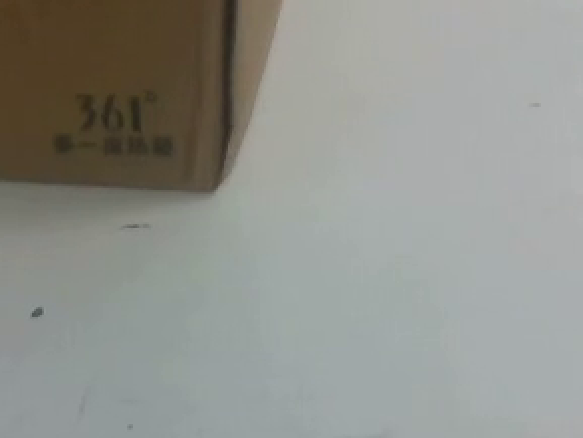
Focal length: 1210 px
Could you tell me how far apart pixel 487,261 and pixel 111,196 really are? A rough figure will do.
Answer: 5 inches
Camera distance of pixel 111,196? A rough figure will do.
Answer: 15 inches
What depth would a depth sensor at the camera report for pixel 487,261? A rough figure will do.
Answer: 14 inches
